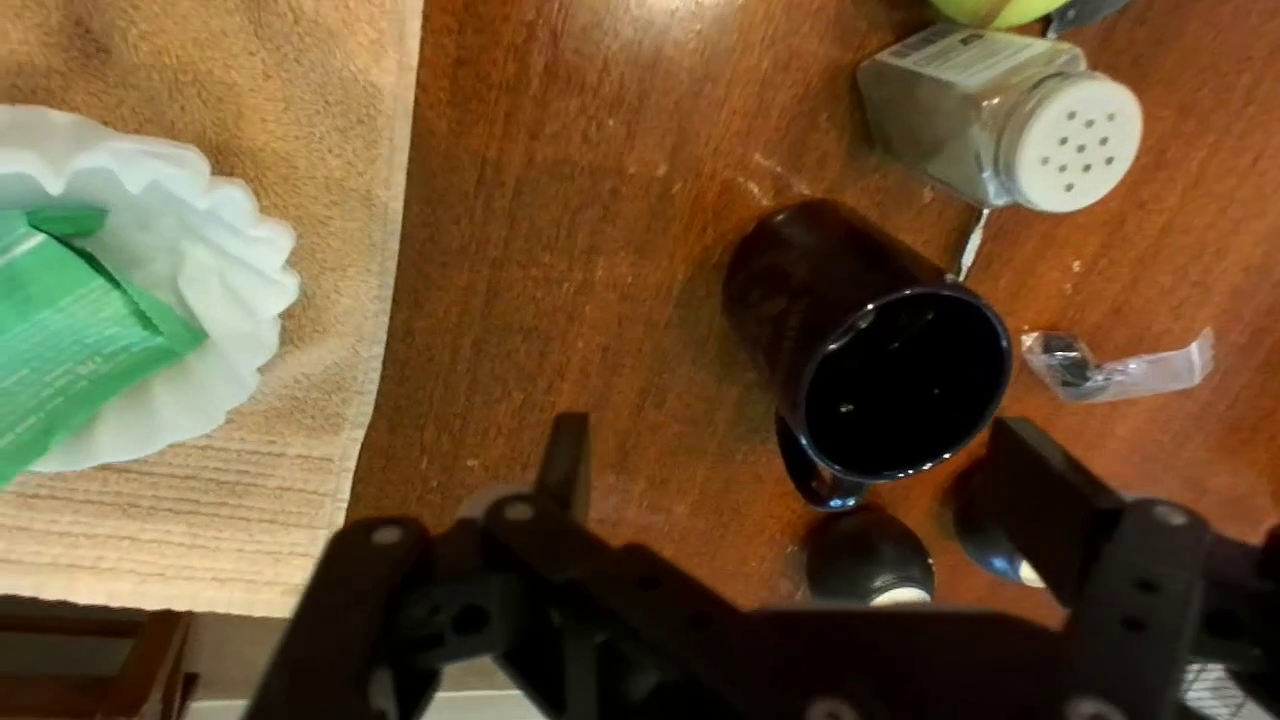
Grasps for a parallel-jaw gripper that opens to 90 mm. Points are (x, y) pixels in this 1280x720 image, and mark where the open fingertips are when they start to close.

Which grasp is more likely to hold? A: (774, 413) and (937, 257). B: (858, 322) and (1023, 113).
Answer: A

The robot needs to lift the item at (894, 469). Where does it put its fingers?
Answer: [[773, 413], [942, 261]]

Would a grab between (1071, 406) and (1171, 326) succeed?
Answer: No

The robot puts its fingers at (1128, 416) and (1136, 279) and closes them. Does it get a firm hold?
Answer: Yes

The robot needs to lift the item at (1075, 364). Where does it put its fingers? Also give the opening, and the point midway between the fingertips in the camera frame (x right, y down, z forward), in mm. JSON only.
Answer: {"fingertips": [[1106, 325], [1132, 404]], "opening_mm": 60, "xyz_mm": [242, 2, 374]}

